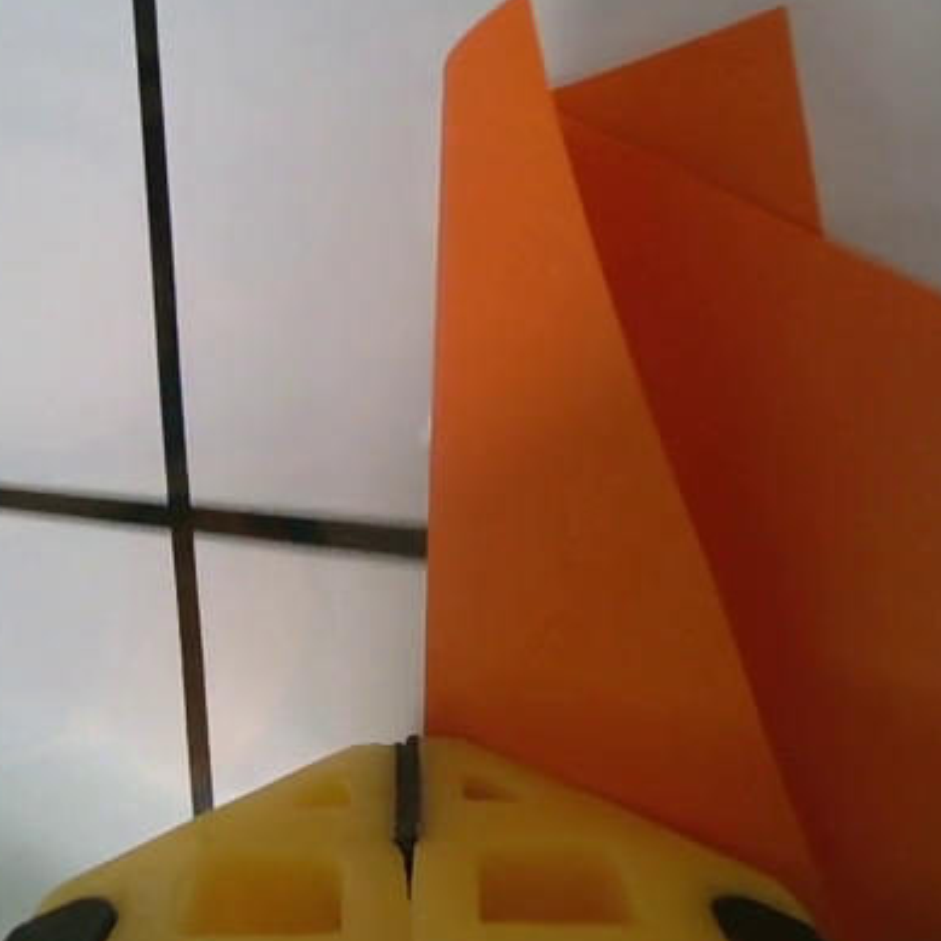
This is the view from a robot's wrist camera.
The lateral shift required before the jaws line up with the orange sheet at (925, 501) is 34mm to the right.
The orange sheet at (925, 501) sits 64mm from the camera.
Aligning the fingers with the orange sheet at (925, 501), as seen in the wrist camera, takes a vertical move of 40mm up.
